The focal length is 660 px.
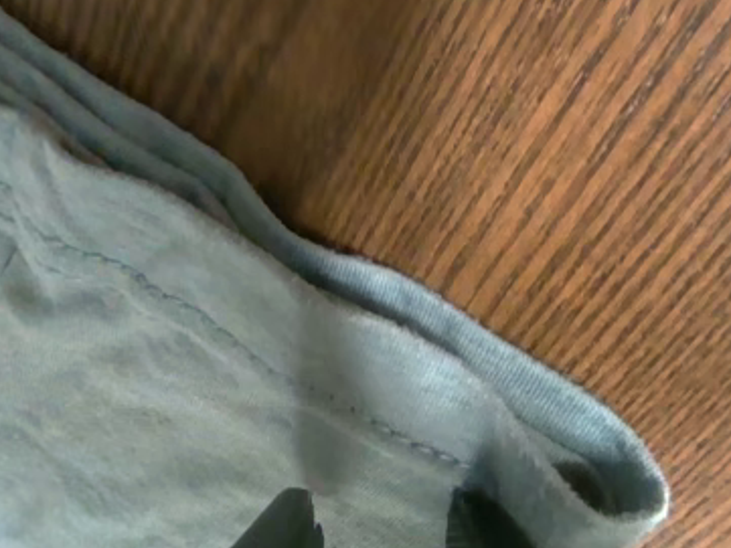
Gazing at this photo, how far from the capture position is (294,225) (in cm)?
9.1

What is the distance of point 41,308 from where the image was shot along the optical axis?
11.3 centimetres

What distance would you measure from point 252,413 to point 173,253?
2.7cm

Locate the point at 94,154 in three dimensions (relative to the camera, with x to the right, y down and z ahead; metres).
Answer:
(-0.040, -0.018, 0.098)

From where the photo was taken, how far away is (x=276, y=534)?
76mm

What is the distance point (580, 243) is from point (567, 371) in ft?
0.055

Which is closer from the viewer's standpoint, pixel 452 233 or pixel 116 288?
pixel 452 233

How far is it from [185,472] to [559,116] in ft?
0.276

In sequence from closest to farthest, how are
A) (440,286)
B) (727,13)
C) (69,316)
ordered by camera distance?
(727,13) < (440,286) < (69,316)

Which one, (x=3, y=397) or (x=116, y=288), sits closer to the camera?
(x=116, y=288)

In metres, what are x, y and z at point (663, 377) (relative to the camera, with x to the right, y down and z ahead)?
(0.036, 0.012, 0.077)

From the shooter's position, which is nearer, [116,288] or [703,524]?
[703,524]

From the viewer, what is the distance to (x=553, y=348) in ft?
0.268

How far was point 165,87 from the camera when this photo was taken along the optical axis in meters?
0.093

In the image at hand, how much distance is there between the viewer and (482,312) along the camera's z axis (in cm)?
8.4

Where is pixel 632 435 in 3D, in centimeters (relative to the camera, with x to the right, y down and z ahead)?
(3.3, 2.0, 8.1)

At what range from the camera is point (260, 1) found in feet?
0.272

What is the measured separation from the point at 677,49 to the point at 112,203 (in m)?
0.077

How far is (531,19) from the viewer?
0.071 m

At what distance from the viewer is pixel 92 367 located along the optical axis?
113mm

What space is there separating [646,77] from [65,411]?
0.358ft

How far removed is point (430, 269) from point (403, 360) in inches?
0.50

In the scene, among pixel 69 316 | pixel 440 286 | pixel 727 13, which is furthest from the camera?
pixel 69 316
